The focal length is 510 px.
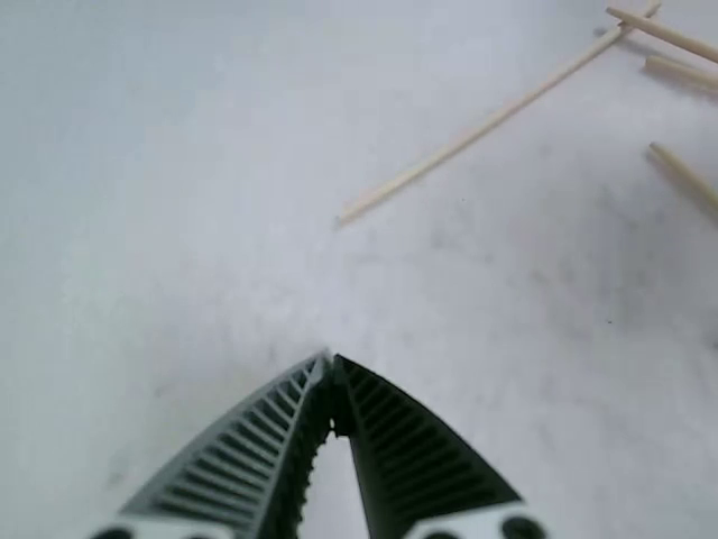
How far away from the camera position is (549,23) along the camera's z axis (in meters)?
0.265

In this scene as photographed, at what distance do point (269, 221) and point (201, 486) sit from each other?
0.588 ft

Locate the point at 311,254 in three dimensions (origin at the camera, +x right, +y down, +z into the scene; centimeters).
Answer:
(-2.3, -0.7, 23.8)

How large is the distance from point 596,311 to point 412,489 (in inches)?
5.27

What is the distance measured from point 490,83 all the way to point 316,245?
0.396 feet

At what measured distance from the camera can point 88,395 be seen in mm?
235

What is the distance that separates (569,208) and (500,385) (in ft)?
0.269

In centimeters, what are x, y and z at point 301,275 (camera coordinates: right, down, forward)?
(-2.7, 0.3, 23.5)

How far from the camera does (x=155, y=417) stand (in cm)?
22.1

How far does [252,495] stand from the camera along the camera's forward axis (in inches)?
3.34

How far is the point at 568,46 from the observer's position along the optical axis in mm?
255

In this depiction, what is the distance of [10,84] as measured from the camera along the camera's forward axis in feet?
1.237

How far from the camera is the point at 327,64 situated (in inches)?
11.63

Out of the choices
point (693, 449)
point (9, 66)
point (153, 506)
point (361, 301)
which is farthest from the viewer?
point (9, 66)

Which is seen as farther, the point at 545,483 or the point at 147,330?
the point at 147,330

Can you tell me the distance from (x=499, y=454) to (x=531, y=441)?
0.012 metres

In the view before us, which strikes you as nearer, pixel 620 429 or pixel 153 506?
pixel 153 506

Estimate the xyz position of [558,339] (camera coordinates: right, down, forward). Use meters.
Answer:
(0.075, 0.026, 0.191)

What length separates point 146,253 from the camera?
26.6 centimetres

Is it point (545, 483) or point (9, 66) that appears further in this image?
point (9, 66)

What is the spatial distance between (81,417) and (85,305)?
2.29 inches

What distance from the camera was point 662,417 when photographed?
171 mm

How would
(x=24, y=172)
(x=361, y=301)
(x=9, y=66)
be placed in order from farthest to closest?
1. (x=9, y=66)
2. (x=24, y=172)
3. (x=361, y=301)
